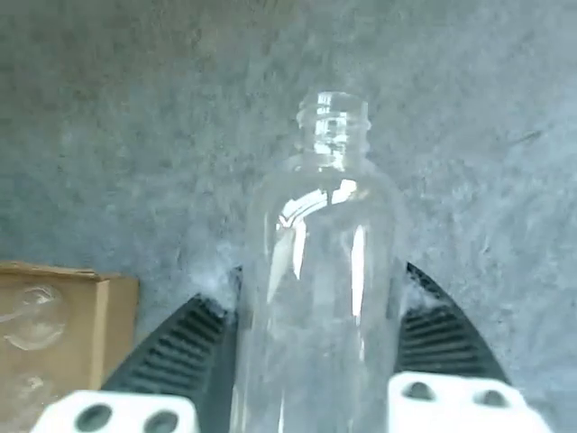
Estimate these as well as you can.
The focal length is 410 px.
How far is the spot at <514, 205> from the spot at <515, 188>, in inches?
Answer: 0.4 in
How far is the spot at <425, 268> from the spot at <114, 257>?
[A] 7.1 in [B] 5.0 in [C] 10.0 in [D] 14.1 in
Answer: [A] 7.1 in
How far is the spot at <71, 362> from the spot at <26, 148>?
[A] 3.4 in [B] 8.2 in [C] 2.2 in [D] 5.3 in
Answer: [D] 5.3 in
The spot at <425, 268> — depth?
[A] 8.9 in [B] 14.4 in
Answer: [A] 8.9 in
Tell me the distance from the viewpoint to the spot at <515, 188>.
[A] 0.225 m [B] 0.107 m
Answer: [A] 0.225 m
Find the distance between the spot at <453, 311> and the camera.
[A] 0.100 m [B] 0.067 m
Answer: [A] 0.100 m
